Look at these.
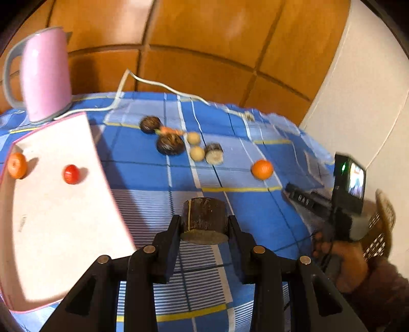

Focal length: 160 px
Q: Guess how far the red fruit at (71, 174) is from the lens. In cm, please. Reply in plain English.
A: Seen from the camera, the red fruit at (71, 174) lies at a depth of 14.5 centimetres.
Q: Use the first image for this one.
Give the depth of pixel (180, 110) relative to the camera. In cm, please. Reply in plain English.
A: Pixel (180, 110) appears at a camera distance of 38.5 centimetres.
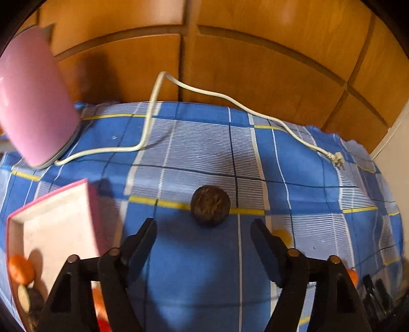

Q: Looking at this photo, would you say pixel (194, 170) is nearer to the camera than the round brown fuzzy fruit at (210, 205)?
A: no
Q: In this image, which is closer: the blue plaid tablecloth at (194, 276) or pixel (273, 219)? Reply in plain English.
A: When the blue plaid tablecloth at (194, 276) and pixel (273, 219) are compared by distance to the camera, the closer is the blue plaid tablecloth at (194, 276).
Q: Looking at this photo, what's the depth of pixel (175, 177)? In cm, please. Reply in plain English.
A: Pixel (175, 177) has a depth from the camera of 19.2 centimetres.
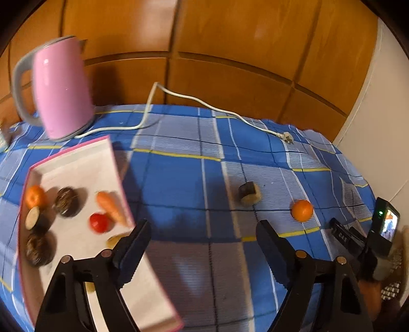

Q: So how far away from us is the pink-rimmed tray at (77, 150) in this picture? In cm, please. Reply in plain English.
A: The image puts the pink-rimmed tray at (77, 150) at a depth of 21.2 centimetres.
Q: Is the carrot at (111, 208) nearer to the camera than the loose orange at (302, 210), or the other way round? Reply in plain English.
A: Weighing the loose orange at (302, 210) against the carrot at (111, 208) for camera distance, the nearer is the carrot.
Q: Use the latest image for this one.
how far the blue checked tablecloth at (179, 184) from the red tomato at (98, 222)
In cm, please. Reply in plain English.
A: The distance separating the blue checked tablecloth at (179, 184) and the red tomato at (98, 222) is roughly 13.3 centimetres.
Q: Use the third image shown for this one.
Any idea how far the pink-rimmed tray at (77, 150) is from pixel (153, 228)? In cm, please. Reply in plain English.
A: The pink-rimmed tray at (77, 150) and pixel (153, 228) are 19.9 centimetres apart.
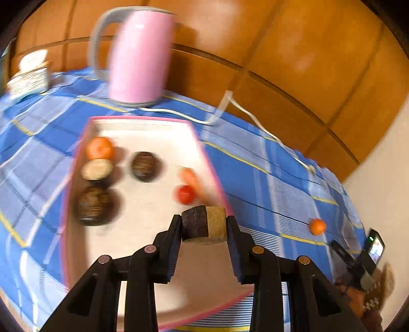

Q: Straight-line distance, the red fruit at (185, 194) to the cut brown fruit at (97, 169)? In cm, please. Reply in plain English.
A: The segment joining the red fruit at (185, 194) and the cut brown fruit at (97, 169) has a length of 11.5 centimetres.
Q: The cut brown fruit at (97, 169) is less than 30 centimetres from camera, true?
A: yes
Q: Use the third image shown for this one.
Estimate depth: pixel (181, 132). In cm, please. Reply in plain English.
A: Pixel (181, 132) has a depth from the camera of 33.2 centimetres.
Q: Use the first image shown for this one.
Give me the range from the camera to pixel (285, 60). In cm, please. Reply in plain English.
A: The camera depth at pixel (285, 60) is 41.6 centimetres.
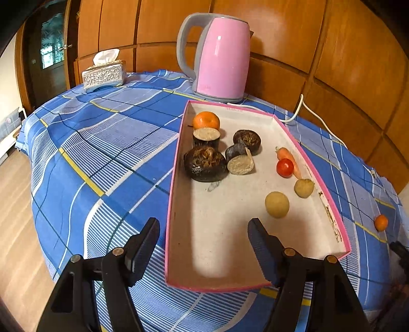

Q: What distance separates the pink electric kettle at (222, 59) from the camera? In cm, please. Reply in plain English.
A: The distance between the lens and the pink electric kettle at (222, 59) is 28.7 centimetres.
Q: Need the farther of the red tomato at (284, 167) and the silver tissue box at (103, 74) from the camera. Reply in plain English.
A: When the red tomato at (284, 167) and the silver tissue box at (103, 74) are compared by camera distance, the farther is the silver tissue box.
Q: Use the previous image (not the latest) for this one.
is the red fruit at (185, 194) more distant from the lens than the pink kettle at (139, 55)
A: no
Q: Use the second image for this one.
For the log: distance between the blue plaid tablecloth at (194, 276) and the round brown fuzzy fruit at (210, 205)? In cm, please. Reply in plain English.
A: Going straight from the blue plaid tablecloth at (194, 276) to the round brown fuzzy fruit at (210, 205) covers 7.5 centimetres.
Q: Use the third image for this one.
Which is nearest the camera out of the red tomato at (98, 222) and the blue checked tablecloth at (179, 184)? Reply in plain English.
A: Measured from the camera, the closer of the red tomato at (98, 222) and the blue checked tablecloth at (179, 184) is the red tomato.
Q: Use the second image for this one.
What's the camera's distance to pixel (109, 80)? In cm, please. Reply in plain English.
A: The distance between the lens and pixel (109, 80) is 24.4 centimetres.
